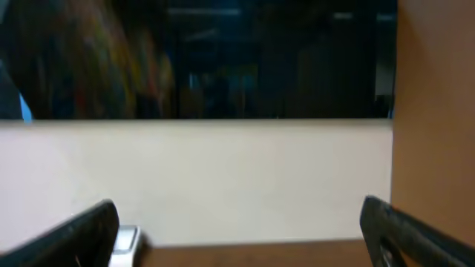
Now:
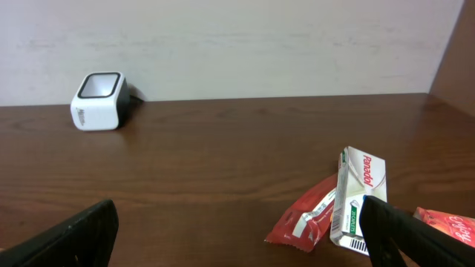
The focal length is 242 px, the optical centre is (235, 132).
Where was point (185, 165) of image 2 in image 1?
out of view
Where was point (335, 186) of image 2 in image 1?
out of view
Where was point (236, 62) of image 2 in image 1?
[229, 215]
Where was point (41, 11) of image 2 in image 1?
[87, 178]
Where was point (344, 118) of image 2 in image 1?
out of view
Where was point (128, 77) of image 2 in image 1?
[142, 227]
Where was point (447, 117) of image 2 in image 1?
out of view
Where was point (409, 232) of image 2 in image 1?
on the gripper
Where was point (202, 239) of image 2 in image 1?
out of view
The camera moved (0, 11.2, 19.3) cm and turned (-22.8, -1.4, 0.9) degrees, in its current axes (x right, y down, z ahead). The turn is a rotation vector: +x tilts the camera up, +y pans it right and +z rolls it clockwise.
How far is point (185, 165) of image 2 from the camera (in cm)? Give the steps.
Same point in image 1: out of view, so can't triangulate
Depth by eye: about 38.4 cm
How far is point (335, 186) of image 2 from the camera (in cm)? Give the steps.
Same point in image 1: out of view, so can't triangulate
Depth by eye: about 31.2 cm
